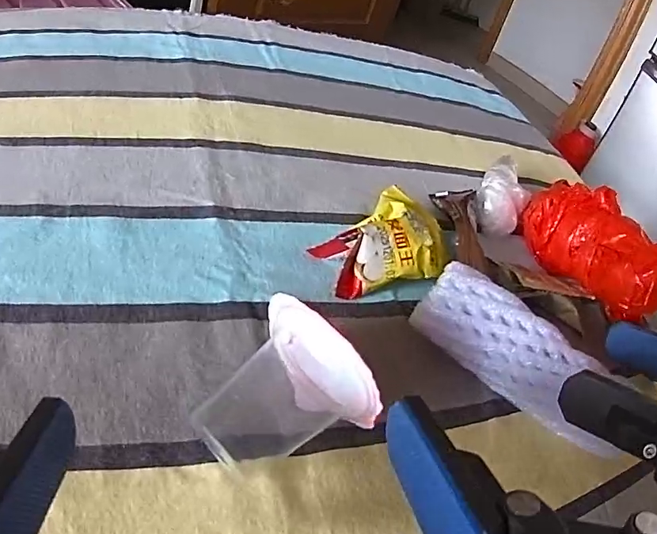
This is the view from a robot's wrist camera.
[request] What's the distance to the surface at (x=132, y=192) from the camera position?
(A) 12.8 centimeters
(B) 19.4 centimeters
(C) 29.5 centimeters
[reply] B
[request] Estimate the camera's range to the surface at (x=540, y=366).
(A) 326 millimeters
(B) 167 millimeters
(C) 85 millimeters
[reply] B
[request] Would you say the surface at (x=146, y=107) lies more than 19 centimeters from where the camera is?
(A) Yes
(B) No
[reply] A
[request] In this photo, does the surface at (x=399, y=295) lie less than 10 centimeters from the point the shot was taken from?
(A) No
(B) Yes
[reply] A
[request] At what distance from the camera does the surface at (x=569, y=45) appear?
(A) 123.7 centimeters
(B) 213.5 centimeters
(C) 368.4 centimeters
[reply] B
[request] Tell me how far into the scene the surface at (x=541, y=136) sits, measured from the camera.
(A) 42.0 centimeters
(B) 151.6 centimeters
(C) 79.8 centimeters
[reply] A
